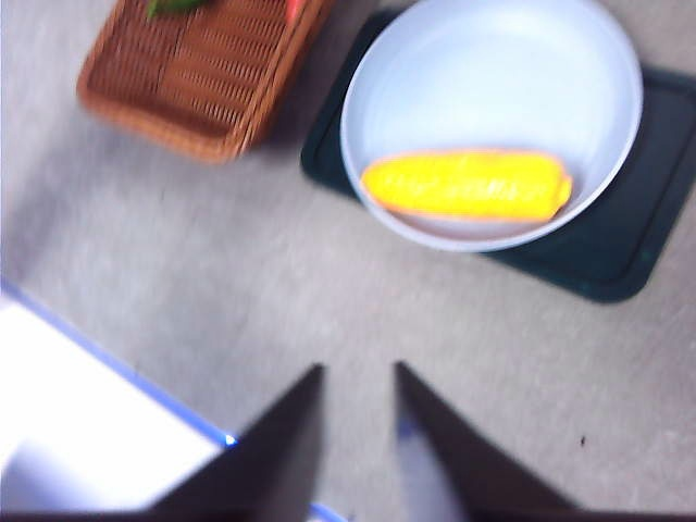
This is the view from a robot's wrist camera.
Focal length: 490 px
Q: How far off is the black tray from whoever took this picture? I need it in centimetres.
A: From the viewpoint of this photo, the black tray is 31.7 cm away.
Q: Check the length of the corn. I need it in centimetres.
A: The span of the corn along its longest direction is 13.7 cm.
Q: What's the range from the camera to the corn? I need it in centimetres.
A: The corn sits 31.1 cm from the camera.
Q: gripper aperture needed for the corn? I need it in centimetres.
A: The breadth of the corn is about 4.2 cm.
